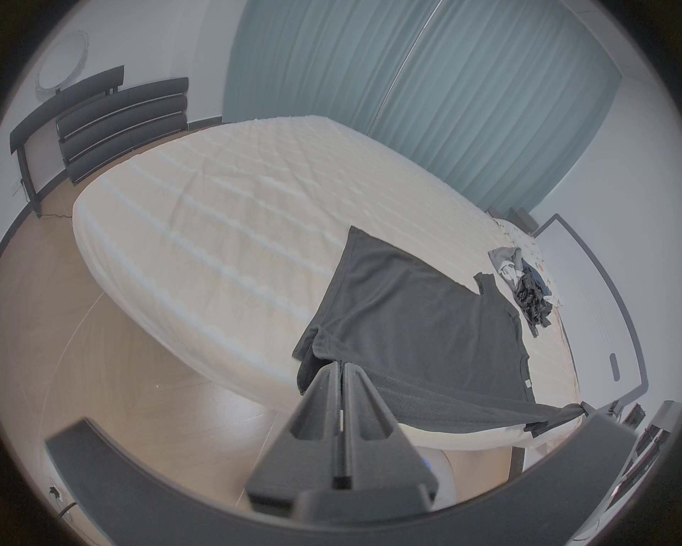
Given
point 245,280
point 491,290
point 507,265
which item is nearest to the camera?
point 245,280

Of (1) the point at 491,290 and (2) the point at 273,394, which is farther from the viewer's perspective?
(1) the point at 491,290

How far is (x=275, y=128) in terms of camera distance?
623 millimetres

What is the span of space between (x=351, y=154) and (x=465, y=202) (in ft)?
2.92

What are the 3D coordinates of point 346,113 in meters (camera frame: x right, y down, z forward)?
(0.065, -1.353, 1.269)

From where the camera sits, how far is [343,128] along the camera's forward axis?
1.03m

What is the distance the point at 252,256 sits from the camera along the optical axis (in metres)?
0.25

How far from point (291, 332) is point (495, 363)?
43.0 centimetres

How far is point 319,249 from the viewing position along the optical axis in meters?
0.31

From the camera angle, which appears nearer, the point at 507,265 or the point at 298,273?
the point at 298,273

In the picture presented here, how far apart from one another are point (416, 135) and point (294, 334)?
1733 mm

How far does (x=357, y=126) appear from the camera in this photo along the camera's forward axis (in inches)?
52.25

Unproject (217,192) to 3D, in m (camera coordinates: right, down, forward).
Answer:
(-0.232, -0.155, 0.298)

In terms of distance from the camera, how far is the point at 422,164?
1.39 metres

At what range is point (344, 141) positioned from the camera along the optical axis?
31.76 inches

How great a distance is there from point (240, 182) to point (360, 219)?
27.5 centimetres

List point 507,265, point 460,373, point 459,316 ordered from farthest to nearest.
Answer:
point 507,265
point 459,316
point 460,373

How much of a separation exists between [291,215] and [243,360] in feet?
0.84

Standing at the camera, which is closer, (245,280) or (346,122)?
(245,280)

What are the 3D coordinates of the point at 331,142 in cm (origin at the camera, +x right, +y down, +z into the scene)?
(-3.1, -58.7, 72.4)

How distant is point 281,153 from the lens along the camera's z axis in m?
0.48

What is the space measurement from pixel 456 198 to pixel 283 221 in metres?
1.15

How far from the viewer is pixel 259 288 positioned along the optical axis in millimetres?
231
